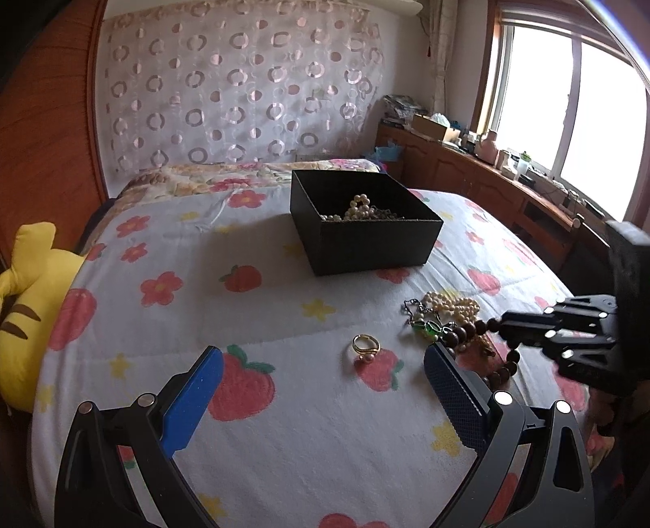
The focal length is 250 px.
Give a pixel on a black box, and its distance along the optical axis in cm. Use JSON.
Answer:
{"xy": [378, 243], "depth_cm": 21.6}

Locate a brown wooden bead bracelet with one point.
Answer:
[501,366]

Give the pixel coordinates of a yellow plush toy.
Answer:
(24,308)

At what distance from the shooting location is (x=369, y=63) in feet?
4.947

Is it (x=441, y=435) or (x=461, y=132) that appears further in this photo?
(x=461, y=132)

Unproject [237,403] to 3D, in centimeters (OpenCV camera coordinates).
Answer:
(-5.3, 7.7, 13.1)

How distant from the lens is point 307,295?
0.207 meters

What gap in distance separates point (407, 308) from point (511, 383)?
0.119 m

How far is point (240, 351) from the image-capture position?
159 millimetres

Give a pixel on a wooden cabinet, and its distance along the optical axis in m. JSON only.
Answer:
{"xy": [488, 178], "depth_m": 1.154}

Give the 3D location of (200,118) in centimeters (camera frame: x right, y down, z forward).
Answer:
(-93.7, -119.3, 143.6)

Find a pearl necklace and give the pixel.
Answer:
[451, 304]

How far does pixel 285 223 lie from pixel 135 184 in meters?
1.154

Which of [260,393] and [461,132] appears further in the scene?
[461,132]

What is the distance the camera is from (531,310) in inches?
8.76

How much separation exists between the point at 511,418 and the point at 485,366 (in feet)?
0.472

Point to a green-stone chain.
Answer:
(426, 327)

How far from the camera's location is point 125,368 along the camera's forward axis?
5.03 inches

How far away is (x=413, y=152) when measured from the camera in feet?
5.510

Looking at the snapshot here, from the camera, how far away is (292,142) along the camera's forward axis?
6.112 ft

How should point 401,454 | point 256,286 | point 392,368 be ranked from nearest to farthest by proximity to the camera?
point 401,454 → point 392,368 → point 256,286

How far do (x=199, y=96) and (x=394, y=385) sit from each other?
2.064 meters

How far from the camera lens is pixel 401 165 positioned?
1.802 m
